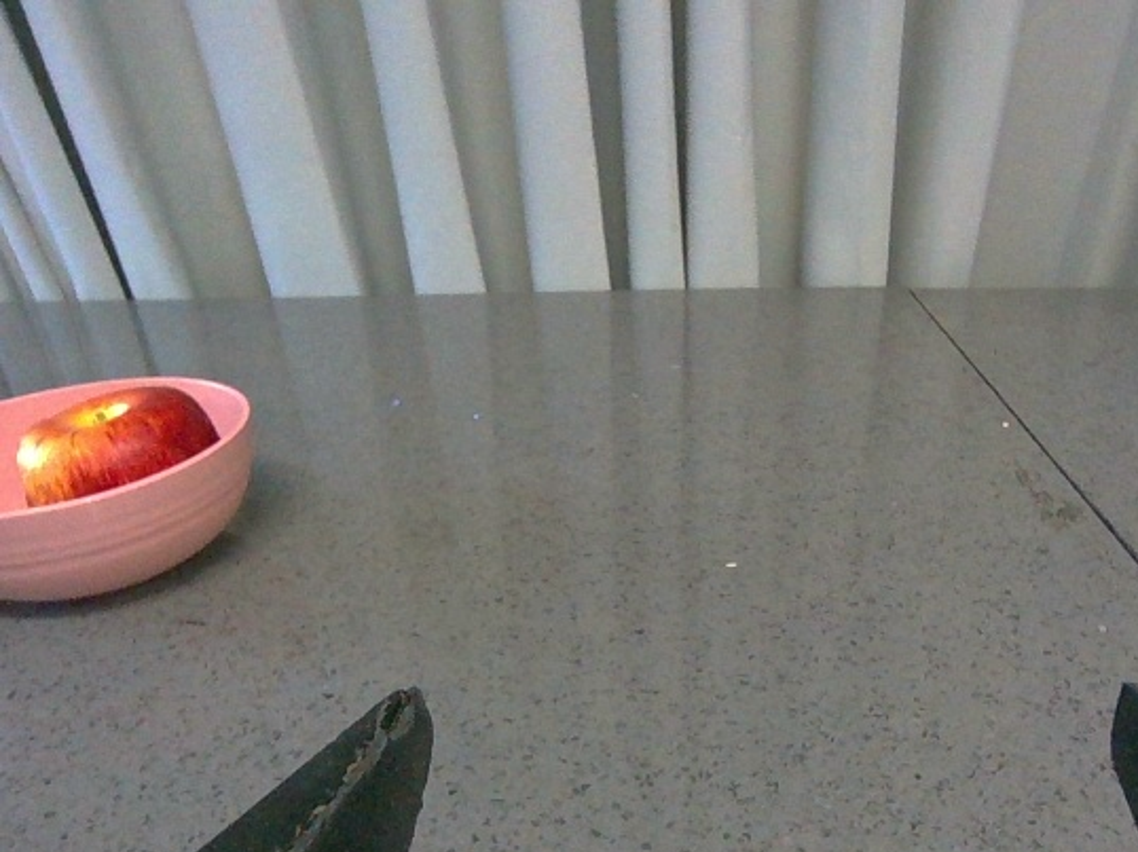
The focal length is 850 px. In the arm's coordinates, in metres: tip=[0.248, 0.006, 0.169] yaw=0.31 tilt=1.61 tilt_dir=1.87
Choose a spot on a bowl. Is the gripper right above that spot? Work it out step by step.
Bowl: at (106, 533)
Going straight down, the gripper lands: below the picture
Offset right in the picture ≈ -0.213 m
Offset up in the picture ≈ 0.183 m
Picture right, in the arm's axes = (cos(yaw), sin(yaw)) = (cos(0.31), sin(0.31)) = (0.952, 0.305)
Picture up, in the arm's axes = (-sin(yaw), cos(yaw)) = (-0.305, 0.952)
Move = offset right × picture right + offset up × picture up = -0.213 × (0.952, 0.305) + 0.183 × (-0.305, 0.952) = (-0.259, 0.109) m
New position = tip + move = (0.248, 0.006) + (-0.259, 0.109) = (-0.011, 0.115) m
Length of the move = √((-0.259)² + 0.109²) = 0.281 m
Lined up (within 0.02 m)? 0.281 ≥ 0.02, so no
